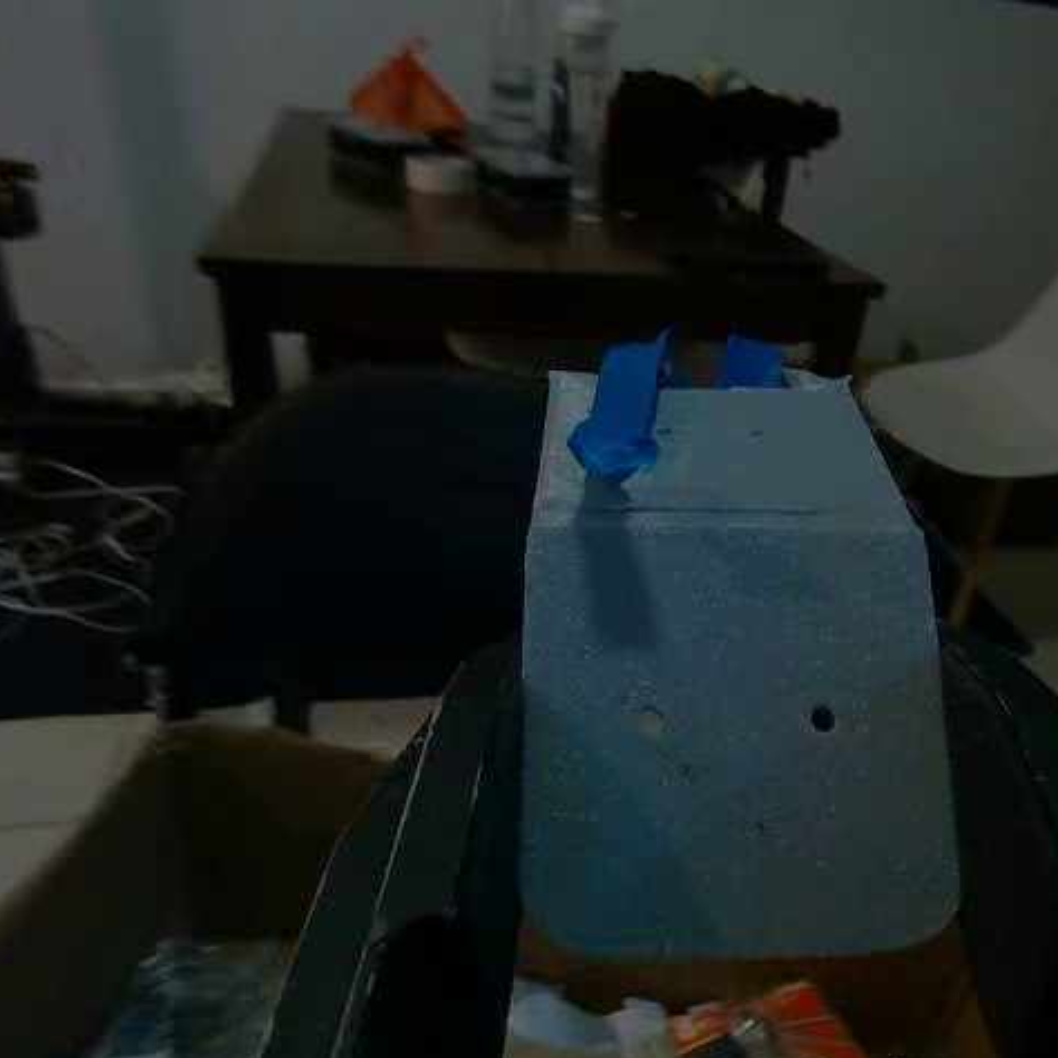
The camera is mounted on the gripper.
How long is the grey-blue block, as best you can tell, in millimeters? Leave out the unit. 69
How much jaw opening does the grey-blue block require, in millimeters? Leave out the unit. 42
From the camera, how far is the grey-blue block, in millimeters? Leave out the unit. 92
